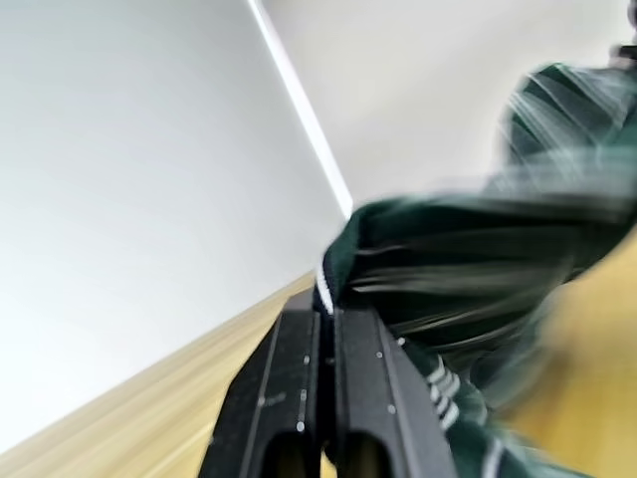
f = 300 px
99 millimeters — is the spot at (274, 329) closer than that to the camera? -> yes
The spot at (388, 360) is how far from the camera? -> 64 millimeters
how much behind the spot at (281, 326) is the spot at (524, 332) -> 51 millimeters
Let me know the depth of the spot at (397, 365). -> 64 millimeters
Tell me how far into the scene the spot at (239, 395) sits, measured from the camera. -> 60 millimeters
